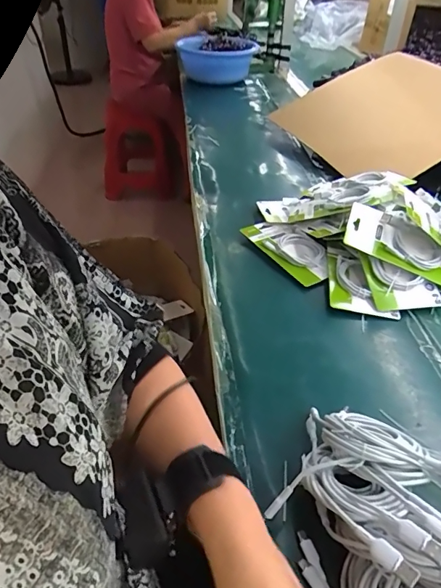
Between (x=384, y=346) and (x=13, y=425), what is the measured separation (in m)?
0.49

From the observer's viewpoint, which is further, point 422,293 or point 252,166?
point 252,166

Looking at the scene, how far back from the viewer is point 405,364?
1.814 ft

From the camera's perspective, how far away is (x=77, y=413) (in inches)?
9.60

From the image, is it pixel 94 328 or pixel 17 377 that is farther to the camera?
pixel 94 328

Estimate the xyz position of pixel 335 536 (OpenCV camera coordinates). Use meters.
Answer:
(0.094, 0.198, 0.350)

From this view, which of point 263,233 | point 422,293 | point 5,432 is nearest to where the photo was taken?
point 5,432

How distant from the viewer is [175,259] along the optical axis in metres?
1.13

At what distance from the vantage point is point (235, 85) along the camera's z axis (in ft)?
5.21

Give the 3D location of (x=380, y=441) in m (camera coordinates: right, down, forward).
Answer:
(0.139, 0.128, 0.373)

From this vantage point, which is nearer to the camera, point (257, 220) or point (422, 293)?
point (422, 293)

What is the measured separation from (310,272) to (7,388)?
0.53 m

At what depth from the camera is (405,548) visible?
0.30m

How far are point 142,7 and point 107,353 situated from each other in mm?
2029

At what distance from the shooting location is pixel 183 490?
0.32 meters

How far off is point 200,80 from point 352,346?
54.98 inches

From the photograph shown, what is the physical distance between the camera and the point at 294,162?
3.481ft

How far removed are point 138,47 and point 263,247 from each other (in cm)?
170.1

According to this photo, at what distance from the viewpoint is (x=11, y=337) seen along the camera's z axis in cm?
22.0

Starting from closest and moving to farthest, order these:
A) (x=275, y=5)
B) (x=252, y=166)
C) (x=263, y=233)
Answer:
(x=263, y=233) → (x=252, y=166) → (x=275, y=5)

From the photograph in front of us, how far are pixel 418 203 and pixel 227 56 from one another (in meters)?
1.22

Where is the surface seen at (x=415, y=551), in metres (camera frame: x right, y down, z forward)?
(0.136, 0.179, 0.299)

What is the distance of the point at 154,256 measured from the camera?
1.19 metres
